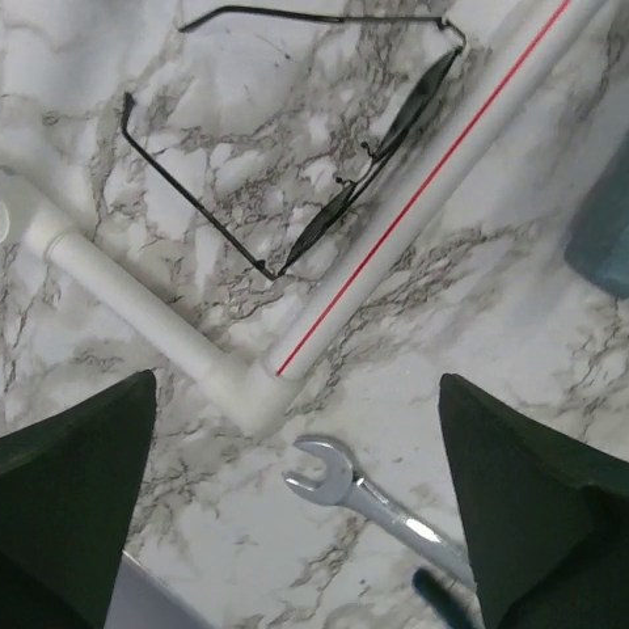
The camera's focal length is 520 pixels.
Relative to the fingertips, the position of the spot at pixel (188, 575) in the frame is lower.
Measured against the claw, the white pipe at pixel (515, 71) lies right.
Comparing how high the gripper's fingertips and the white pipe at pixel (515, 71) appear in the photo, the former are lower.
